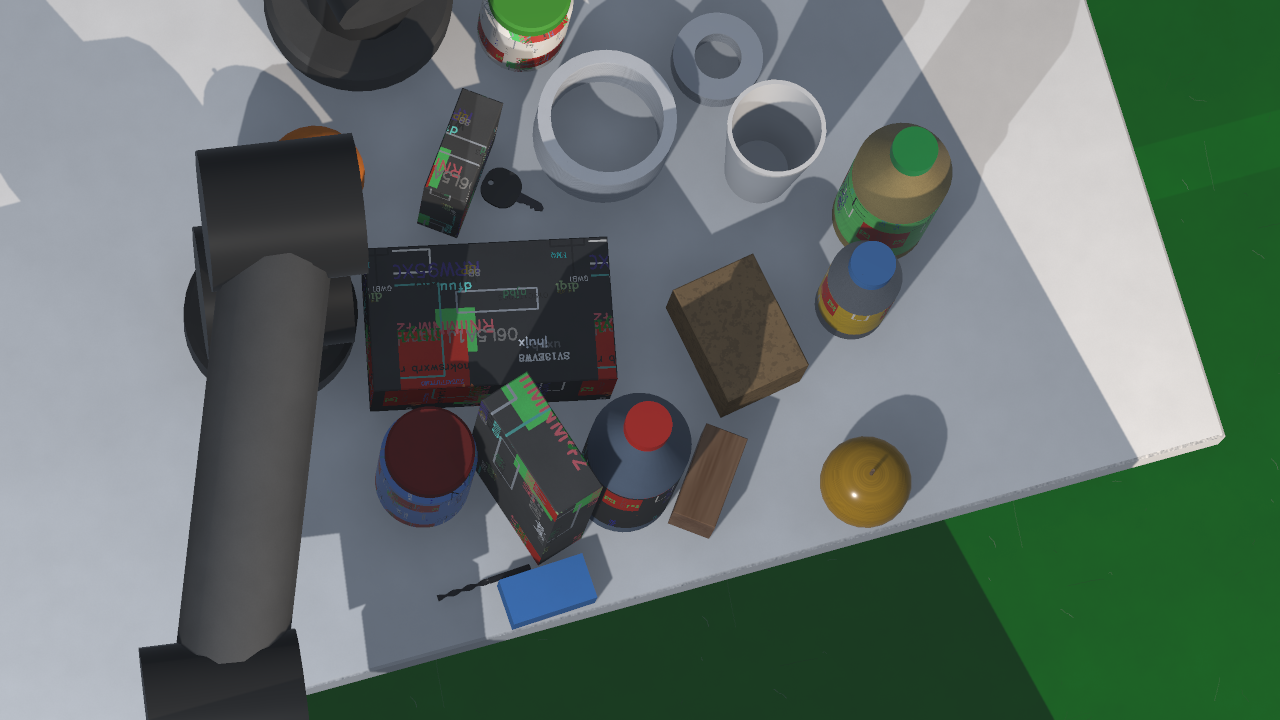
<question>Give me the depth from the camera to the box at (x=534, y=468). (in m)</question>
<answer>3.3</answer>
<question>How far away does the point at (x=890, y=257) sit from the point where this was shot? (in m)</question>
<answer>3.4</answer>
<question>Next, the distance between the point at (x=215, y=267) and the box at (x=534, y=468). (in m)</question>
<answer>0.3</answer>
